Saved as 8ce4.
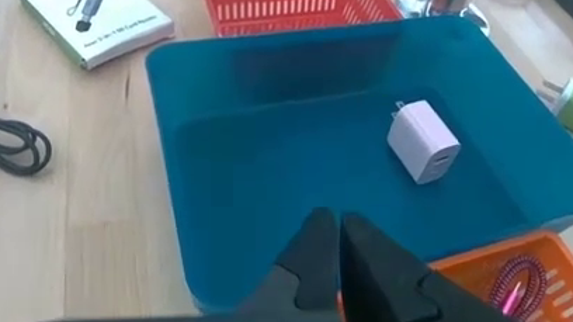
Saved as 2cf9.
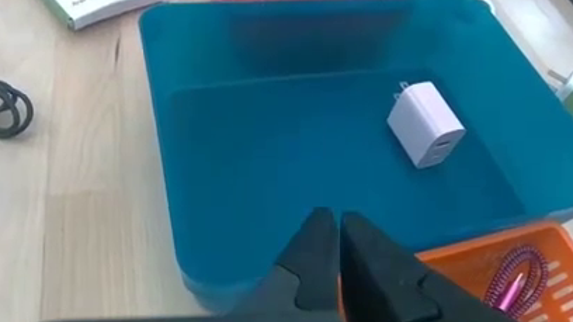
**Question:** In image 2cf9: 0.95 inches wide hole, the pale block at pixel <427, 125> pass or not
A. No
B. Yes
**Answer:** A

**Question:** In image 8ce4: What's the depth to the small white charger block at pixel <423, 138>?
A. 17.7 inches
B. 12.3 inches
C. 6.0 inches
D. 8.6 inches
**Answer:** B

